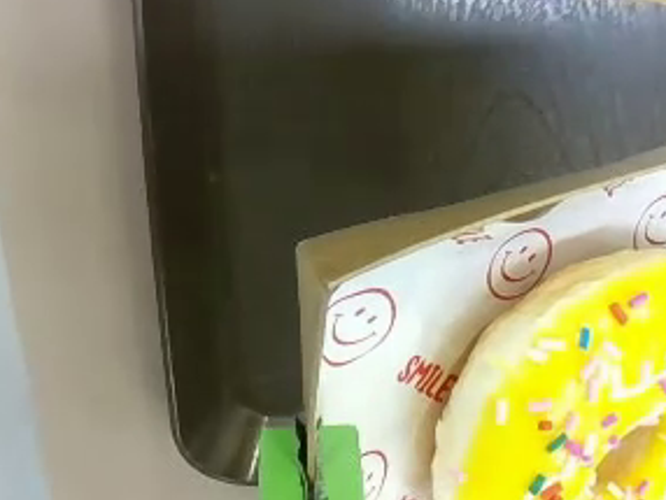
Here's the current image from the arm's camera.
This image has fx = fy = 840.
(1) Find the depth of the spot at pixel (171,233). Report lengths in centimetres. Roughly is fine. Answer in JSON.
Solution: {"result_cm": 31}
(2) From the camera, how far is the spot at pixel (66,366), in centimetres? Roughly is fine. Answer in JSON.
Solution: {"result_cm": 35}
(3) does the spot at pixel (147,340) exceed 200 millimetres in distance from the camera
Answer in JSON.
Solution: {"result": true}
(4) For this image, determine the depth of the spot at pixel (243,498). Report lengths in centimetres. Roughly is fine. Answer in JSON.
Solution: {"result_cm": 38}
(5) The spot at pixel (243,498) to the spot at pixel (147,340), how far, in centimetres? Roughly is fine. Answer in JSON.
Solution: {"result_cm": 9}
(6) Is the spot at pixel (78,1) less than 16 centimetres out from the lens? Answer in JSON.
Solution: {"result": false}
